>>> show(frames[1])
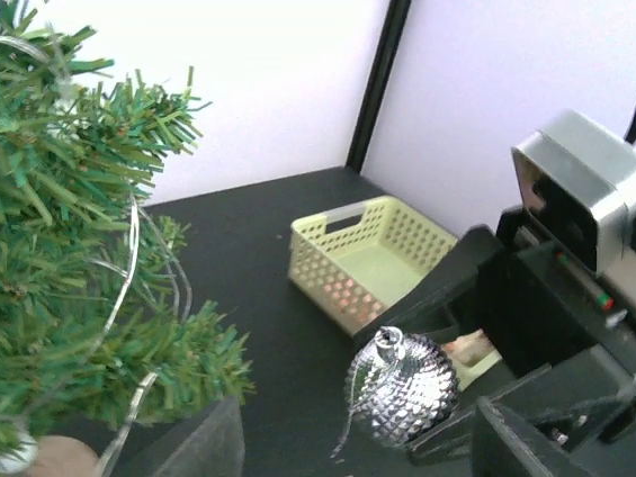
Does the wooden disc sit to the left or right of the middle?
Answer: left
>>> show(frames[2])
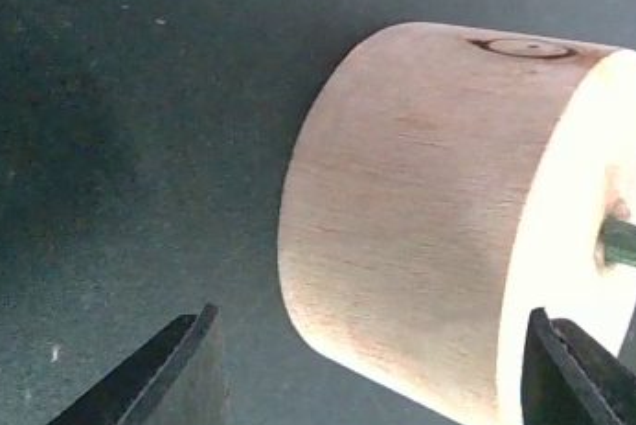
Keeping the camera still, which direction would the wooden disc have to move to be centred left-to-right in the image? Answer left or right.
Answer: left
